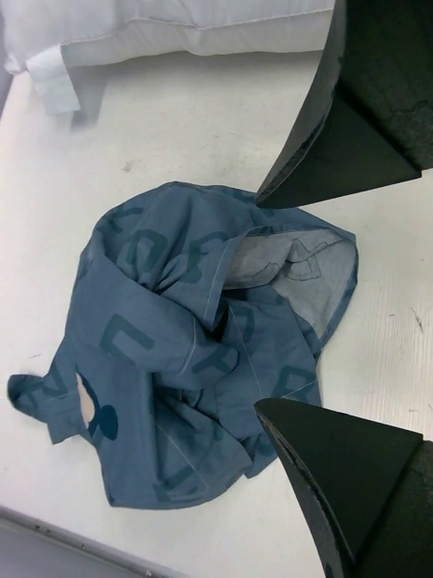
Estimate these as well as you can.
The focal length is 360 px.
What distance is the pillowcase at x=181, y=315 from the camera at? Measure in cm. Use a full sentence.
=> The image puts the pillowcase at x=181, y=315 at a depth of 28.2 cm.
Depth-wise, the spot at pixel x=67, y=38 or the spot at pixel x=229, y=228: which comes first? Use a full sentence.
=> Comparing the spot at pixel x=67, y=38 and the spot at pixel x=229, y=228, the smaller distance from the camera belongs to the spot at pixel x=229, y=228.
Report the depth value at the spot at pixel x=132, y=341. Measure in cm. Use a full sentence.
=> The distance from the camera to the spot at pixel x=132, y=341 is 27.5 cm.
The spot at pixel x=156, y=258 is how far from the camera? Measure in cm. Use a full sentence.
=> The spot at pixel x=156, y=258 appears at a camera distance of 29.6 cm.
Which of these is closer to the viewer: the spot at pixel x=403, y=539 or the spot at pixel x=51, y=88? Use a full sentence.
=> In the comparison between the spot at pixel x=403, y=539 and the spot at pixel x=51, y=88, the closer to the camera is the spot at pixel x=403, y=539.
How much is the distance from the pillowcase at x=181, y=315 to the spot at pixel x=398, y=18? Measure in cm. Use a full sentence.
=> As the crow flies, the pillowcase at x=181, y=315 to the spot at pixel x=398, y=18 is 24.5 cm.
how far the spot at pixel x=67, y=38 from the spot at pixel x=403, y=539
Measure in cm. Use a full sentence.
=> The straight-line distance between the spot at pixel x=67, y=38 and the spot at pixel x=403, y=539 is 56.3 cm.
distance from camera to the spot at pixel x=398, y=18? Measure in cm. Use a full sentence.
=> The depth of the spot at pixel x=398, y=18 is 5.1 cm.
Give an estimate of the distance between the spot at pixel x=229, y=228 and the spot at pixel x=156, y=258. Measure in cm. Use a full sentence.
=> Measured point to point, the spot at pixel x=229, y=228 and the spot at pixel x=156, y=258 are 8.6 cm apart.
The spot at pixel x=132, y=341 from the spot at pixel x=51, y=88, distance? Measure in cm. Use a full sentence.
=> Taking depth into account, the spot at pixel x=132, y=341 and the spot at pixel x=51, y=88 are 40.8 cm apart.
